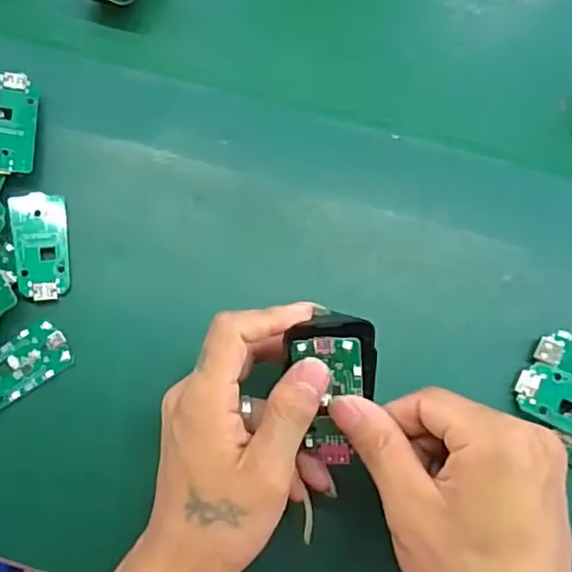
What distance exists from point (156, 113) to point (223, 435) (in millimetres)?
209

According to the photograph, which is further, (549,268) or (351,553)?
(549,268)

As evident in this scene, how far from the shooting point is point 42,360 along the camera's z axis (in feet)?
1.077

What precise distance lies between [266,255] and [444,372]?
121 millimetres

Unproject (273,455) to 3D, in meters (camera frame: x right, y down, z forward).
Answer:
(-0.007, 0.075, 0.268)

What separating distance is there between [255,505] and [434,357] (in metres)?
0.147

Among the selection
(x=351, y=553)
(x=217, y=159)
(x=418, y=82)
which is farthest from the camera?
(x=418, y=82)

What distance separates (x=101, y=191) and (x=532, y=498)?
0.882 feet

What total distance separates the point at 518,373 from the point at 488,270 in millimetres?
60

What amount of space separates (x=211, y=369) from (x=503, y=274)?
0.641ft

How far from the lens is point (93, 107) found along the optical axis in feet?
1.190

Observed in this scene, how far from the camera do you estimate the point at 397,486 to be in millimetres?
263

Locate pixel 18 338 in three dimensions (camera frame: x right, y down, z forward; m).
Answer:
(-0.154, 0.030, 0.328)

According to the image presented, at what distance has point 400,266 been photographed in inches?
14.34

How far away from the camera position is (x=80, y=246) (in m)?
0.344

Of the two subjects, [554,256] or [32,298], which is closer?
[32,298]

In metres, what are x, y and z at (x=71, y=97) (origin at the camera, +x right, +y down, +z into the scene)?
(-0.134, -0.117, 0.362)

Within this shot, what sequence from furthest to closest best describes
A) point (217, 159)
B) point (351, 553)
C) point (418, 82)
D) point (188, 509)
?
point (418, 82), point (217, 159), point (351, 553), point (188, 509)

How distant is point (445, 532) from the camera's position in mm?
247

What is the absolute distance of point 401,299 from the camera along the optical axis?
362 mm

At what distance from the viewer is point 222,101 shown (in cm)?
37.0

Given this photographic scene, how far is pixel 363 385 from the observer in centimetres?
29.3
